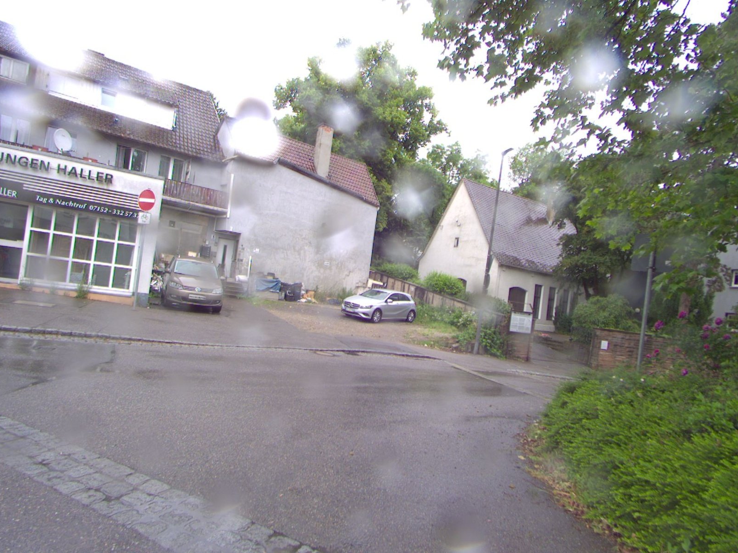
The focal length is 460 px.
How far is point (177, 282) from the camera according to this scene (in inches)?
577

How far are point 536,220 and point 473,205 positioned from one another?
6.90 meters

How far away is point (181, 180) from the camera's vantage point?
80.4ft

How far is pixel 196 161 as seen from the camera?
24.6 meters

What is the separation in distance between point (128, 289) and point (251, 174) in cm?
1279

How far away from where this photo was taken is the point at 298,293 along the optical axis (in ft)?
84.8

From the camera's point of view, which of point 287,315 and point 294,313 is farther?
point 294,313

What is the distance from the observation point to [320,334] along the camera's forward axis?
1508 cm

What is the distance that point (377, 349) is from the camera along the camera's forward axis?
46.4 ft

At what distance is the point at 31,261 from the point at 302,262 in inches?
590

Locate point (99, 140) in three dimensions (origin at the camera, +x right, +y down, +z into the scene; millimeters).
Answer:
(-13031, -6304, 22210)

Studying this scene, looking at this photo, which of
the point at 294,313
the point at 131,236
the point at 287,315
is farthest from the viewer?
the point at 294,313

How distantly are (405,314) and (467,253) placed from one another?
1317 centimetres

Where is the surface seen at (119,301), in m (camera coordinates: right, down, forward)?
(-7.22, 0.69, 13.18)

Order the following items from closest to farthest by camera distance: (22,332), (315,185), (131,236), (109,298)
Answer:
1. (22,332)
2. (109,298)
3. (131,236)
4. (315,185)

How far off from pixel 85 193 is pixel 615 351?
21.7 meters

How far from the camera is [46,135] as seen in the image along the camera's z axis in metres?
21.2

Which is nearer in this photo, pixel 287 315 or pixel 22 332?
pixel 22 332

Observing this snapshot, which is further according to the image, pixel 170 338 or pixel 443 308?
pixel 443 308

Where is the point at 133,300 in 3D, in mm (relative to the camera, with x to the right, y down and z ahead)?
(-6886, 692, 13334)

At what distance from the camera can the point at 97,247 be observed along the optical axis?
13066 millimetres

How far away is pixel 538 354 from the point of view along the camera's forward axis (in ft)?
73.1

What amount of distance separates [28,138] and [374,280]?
778 inches
